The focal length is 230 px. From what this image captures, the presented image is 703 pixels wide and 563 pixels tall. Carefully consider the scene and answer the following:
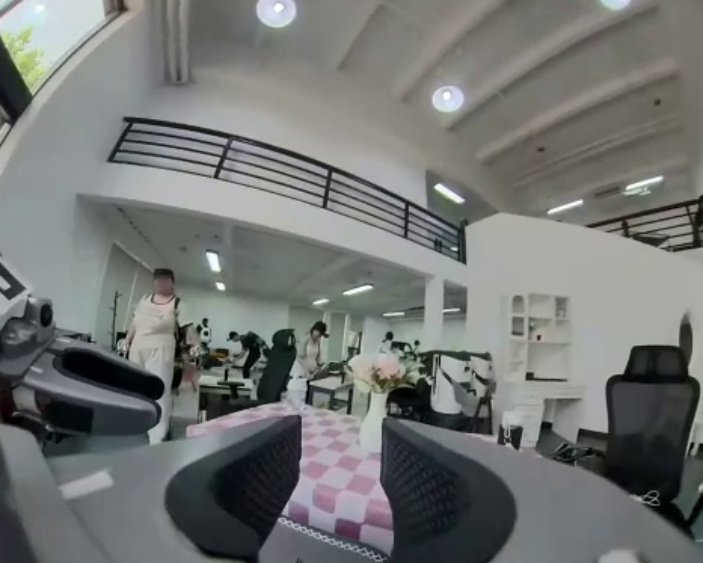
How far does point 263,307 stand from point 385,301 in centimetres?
348.2

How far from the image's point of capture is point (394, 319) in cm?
604.9

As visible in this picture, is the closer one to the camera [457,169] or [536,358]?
[536,358]

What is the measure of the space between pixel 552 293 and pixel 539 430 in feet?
5.95

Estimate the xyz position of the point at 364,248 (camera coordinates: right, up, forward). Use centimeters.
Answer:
(18.0, 46.9, 320.6)

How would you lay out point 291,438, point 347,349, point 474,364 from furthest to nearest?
point 347,349, point 474,364, point 291,438

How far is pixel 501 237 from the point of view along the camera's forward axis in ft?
11.81

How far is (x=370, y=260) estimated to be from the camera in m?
3.36

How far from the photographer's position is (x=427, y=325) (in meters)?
3.71

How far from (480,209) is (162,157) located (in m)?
6.27

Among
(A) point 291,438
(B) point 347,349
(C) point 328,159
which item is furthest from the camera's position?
(B) point 347,349

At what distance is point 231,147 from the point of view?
2801 millimetres

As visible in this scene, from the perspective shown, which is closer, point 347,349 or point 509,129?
point 509,129

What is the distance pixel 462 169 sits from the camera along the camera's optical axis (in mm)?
4840

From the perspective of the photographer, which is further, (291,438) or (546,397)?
(546,397)

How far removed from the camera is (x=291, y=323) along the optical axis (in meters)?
6.54

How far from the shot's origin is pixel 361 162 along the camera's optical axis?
12.372 feet

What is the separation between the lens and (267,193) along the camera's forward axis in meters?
2.67

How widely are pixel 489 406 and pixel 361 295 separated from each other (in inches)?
155.83

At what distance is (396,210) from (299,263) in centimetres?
200.0

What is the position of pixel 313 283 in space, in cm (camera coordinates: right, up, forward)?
(-89.9, -2.6, 527.6)

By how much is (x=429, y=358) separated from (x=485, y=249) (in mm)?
2293

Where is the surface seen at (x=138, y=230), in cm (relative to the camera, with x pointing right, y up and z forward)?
(-379.1, 104.5, 315.5)
